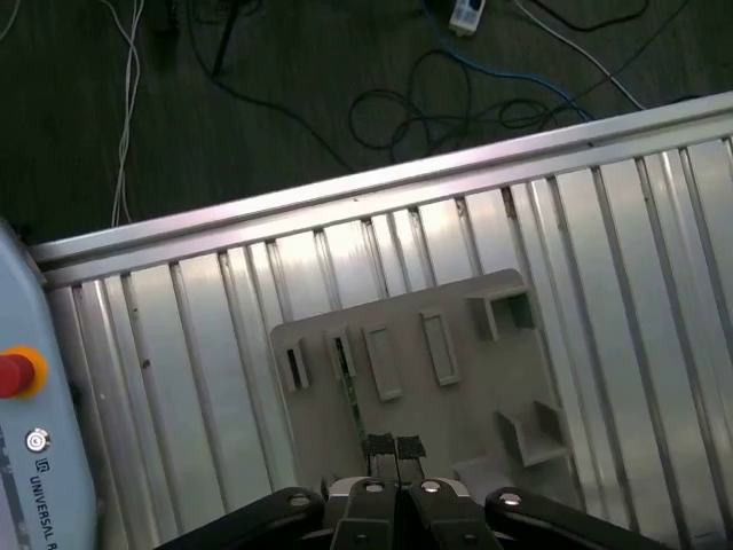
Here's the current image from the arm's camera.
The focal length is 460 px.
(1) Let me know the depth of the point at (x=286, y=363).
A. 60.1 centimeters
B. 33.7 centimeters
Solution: B. 33.7 centimeters
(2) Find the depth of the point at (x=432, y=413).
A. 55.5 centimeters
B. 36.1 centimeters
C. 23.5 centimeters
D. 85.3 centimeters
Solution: B. 36.1 centimeters
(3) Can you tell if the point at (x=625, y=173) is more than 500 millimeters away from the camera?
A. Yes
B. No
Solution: B. No
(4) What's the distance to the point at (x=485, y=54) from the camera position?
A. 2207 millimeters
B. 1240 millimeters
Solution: B. 1240 millimeters
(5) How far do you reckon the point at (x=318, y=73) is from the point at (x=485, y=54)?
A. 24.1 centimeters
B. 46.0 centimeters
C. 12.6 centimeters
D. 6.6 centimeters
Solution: B. 46.0 centimeters
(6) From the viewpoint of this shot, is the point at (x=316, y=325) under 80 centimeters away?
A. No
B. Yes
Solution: B. Yes
